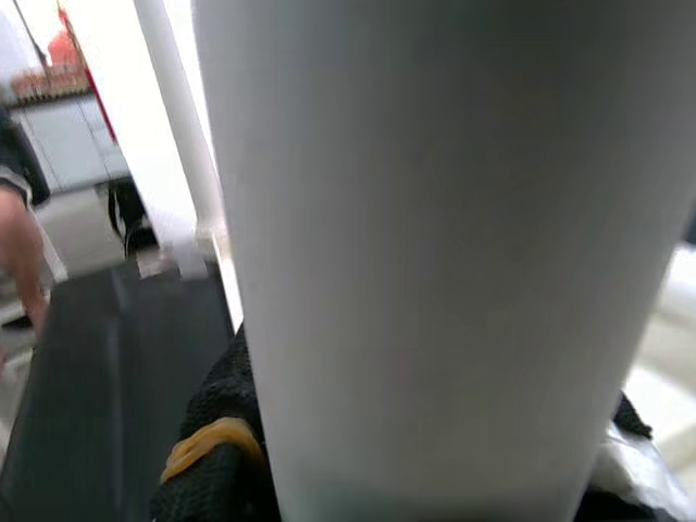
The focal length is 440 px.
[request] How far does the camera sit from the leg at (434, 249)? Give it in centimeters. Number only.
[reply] 4.3
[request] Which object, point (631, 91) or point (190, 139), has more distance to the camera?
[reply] point (190, 139)
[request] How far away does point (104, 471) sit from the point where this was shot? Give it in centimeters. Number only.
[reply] 26.1
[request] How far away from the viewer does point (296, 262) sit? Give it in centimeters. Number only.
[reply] 4.9
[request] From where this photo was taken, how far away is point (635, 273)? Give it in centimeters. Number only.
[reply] 4.7
